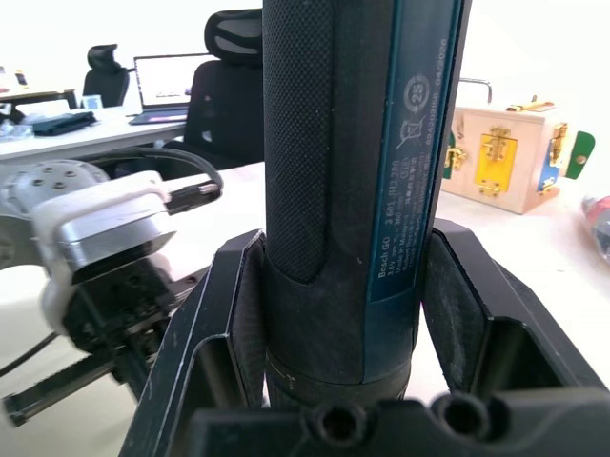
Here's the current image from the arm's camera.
Which one is farther, camera-wise: the surface at <430, 221> or the surface at <46, 183>?
=> the surface at <46, 183>
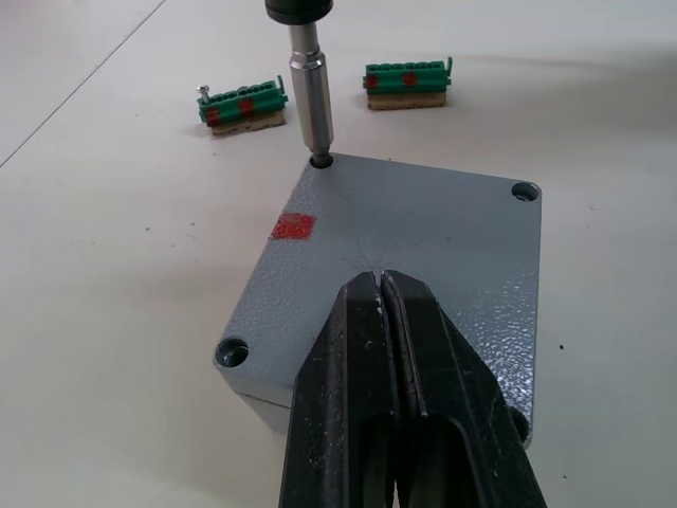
Which one is farther, camera-wise: the surface at <529, 344> or the surface at <198, 237>?
=> the surface at <198, 237>
